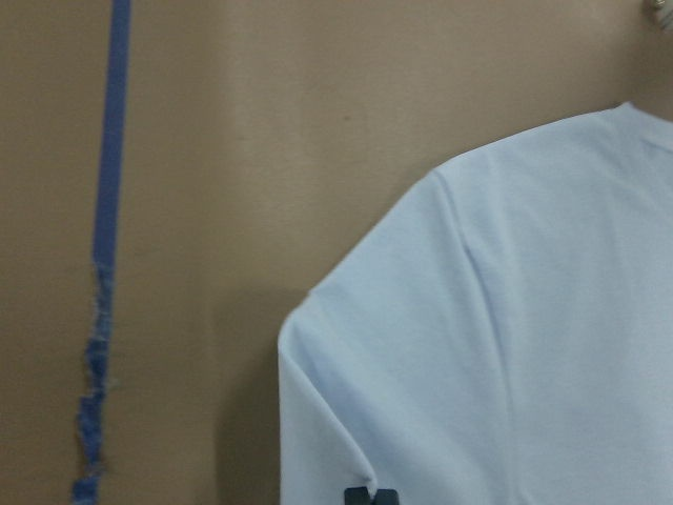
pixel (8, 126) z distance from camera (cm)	22.7
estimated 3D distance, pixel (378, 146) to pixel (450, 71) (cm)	7.8
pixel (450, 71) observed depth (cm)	30.3
